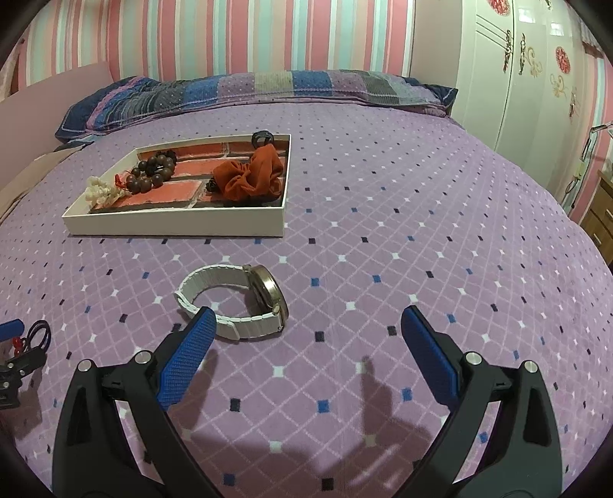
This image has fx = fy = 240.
[INFO] closer one (point x=183, y=111, point x=348, y=228): point x=348, y=228
[INFO] measured depth of point x=293, y=338 (cm): 15
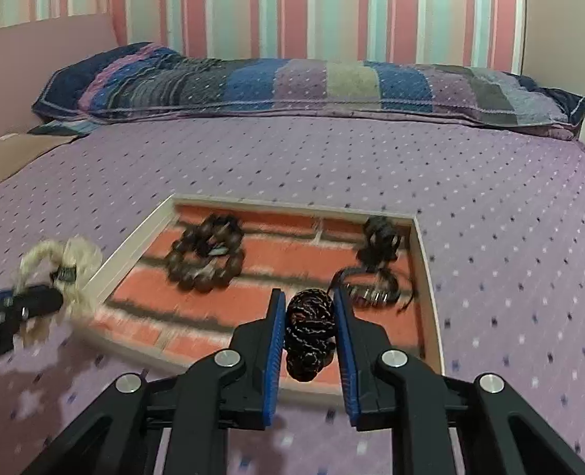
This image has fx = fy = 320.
[INFO] closer one (point x=428, y=314, point x=45, y=91): point x=428, y=314
[INFO] measured depth of point x=230, y=272 (cm): 34
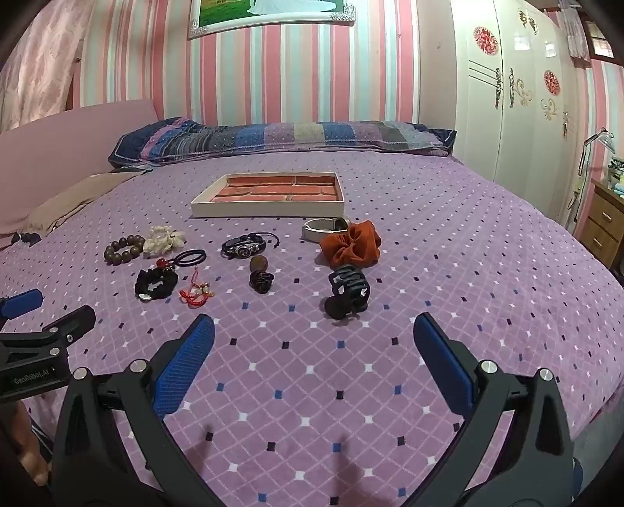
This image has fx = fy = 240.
[INFO] closer one (point x=295, y=213, point x=408, y=403): point x=408, y=403
[INFO] measured depth of point x=152, y=132 (cm): 131
